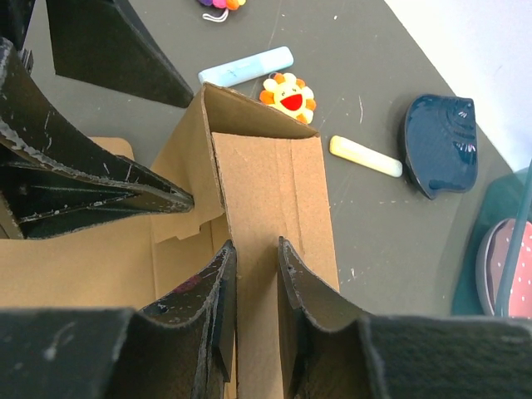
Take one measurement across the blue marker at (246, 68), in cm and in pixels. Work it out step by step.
True size: about 2.4 cm
Edge pixels: (243, 58), (249, 79)
Size in pixels = sqrt((249 - 243)^2 + (79 - 58)^2) = 22 px
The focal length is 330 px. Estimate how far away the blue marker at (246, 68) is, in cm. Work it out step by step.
Depth = focal length * true size / size in pixels = 330 * 2.4 / 22 = 36.0 cm
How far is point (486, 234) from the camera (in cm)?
49.8
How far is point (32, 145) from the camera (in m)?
0.089
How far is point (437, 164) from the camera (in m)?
0.481
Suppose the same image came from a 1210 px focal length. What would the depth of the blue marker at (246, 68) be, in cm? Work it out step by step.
Depth = focal length * true size / size in pixels = 1210 * 2.4 / 22 = 132.0 cm
